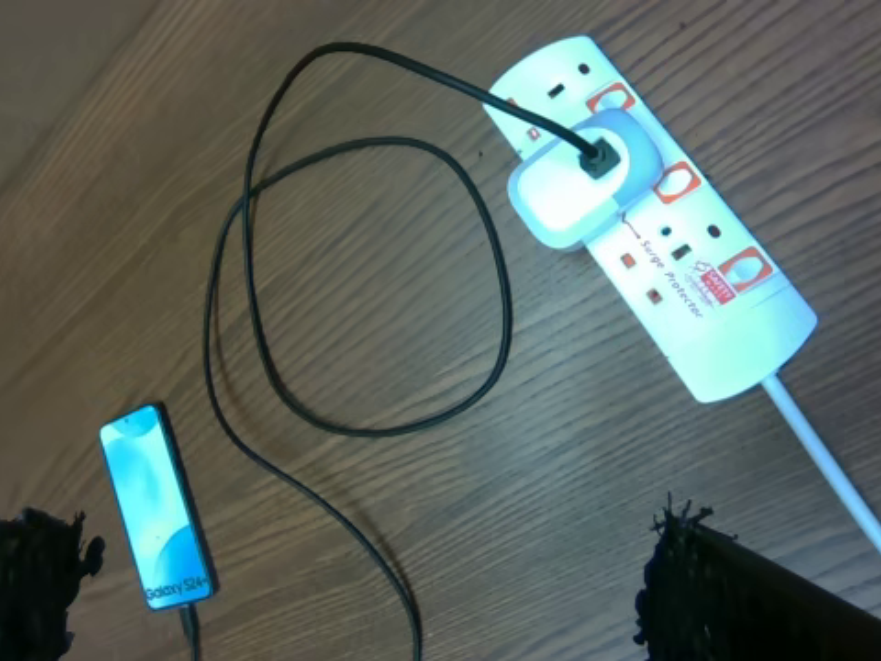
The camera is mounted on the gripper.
lateral correction for the small red switches located at column 736, row 280: right
the small red switches located at column 736, row 280 forward offset from fingertips along the approach axis (cm): 20.0
the square white adapter block located at column 577, row 195 forward distance from tips along the approach axis (cm): 21.7
the square white adapter block located at column 577, row 195 left/right of gripper: right
